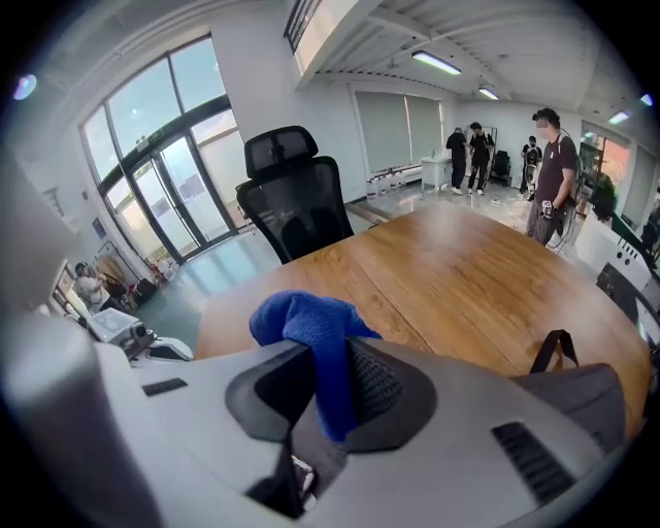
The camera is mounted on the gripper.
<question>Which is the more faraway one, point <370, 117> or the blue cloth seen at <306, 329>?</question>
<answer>point <370, 117></answer>
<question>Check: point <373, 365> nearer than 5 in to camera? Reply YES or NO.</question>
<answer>YES</answer>
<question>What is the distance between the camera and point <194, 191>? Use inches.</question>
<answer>96.4</answer>
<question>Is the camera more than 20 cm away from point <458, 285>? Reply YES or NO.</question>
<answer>YES</answer>
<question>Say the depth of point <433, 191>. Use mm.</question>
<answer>3312</answer>
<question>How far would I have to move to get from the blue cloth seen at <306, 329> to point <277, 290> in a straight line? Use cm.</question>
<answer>32.6</answer>
